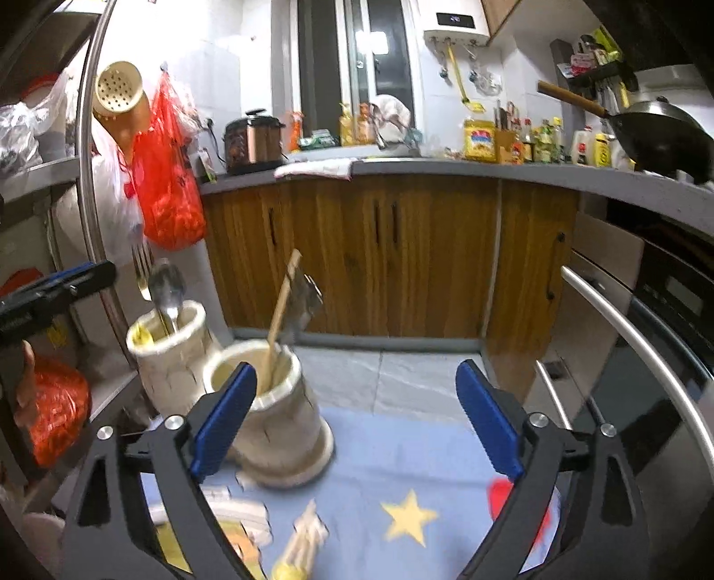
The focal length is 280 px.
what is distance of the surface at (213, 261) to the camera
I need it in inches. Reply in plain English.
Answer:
The range from the camera to the surface at (213, 261) is 44.6 inches.
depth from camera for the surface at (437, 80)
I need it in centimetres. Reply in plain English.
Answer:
Seen from the camera, the surface at (437, 80) lies at a depth of 107.7 centimetres.
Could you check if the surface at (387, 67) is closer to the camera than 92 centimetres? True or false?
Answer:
false
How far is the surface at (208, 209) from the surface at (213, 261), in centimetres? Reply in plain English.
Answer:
The estimated distance from the surface at (213, 261) to the surface at (208, 209) is 24.1 centimetres.
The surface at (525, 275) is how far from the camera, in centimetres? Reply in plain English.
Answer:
The depth of the surface at (525, 275) is 64.3 centimetres.
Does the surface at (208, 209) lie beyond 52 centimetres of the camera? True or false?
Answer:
true
